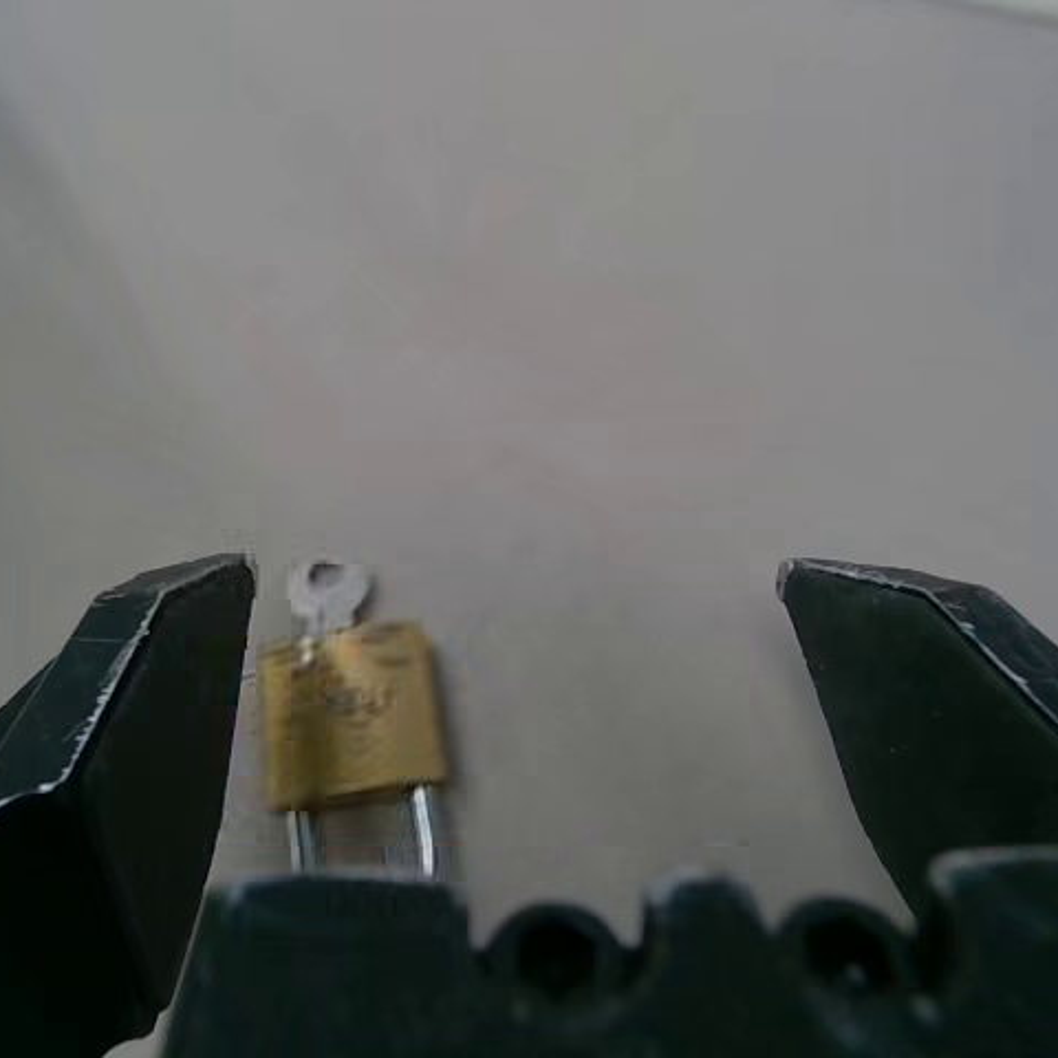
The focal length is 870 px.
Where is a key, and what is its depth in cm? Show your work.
Pixel: (347, 693)
Opposite edges: (268, 729), (434, 714)
Size in the image = √((434 - 268)² + (729 - 714)²) = 167 px
True size ≈ 2.2 cm
Distance from the camera = focal length × true size / size in the image = 870 × 2.2 / 167 = 11.5 cm
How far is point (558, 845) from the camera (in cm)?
10.9
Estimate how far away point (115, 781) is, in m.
0.062
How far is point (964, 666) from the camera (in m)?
0.070
